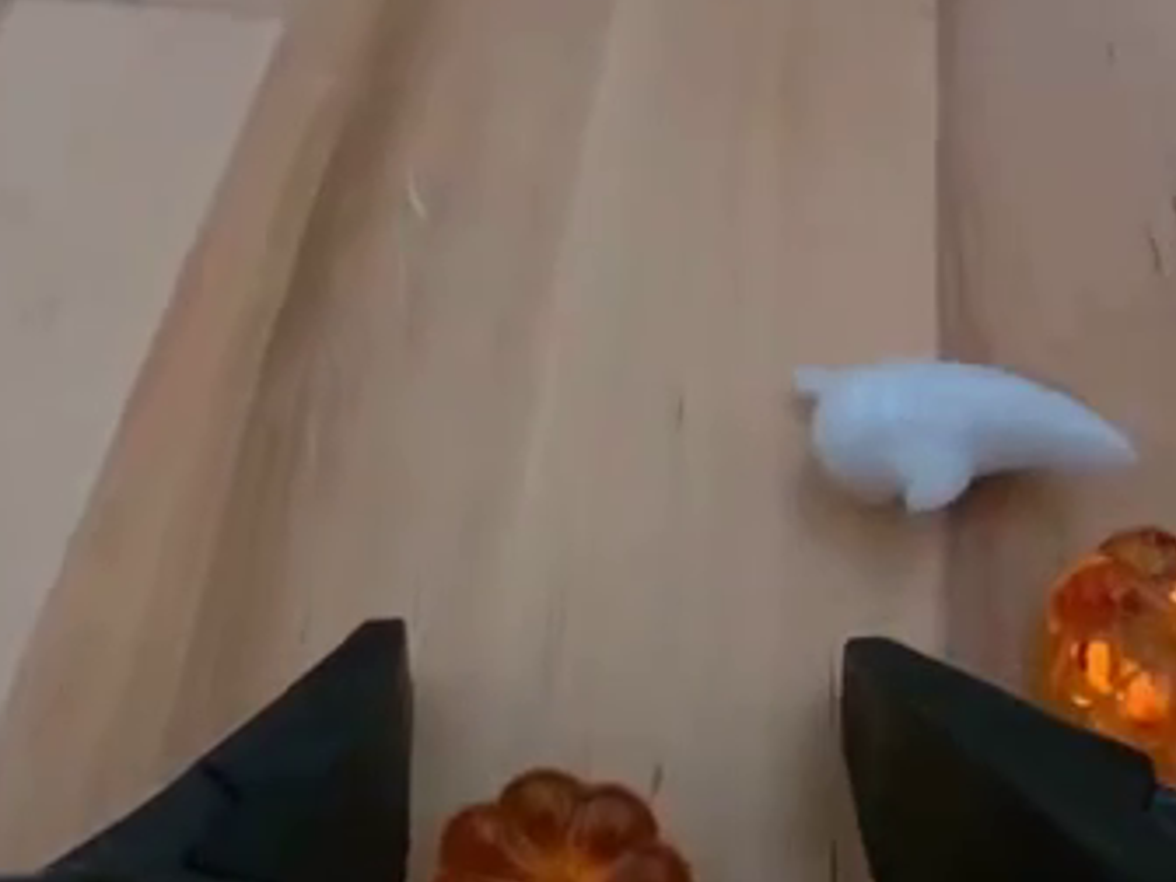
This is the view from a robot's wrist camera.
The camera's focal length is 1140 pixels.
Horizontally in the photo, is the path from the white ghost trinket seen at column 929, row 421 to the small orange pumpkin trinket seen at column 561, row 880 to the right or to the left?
left

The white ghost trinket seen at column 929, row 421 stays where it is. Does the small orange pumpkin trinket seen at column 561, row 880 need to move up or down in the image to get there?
up

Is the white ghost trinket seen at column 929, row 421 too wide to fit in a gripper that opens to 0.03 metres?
no

